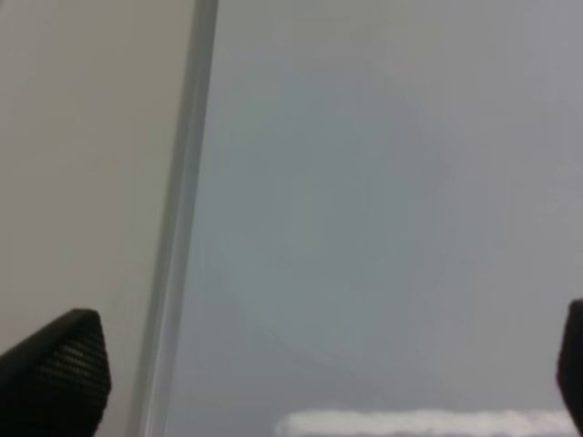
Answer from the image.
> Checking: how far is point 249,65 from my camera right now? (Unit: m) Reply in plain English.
That's 0.492 m.
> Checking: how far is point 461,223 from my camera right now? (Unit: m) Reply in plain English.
That's 0.418 m.
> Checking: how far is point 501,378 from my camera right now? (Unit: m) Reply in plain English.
That's 0.373 m.
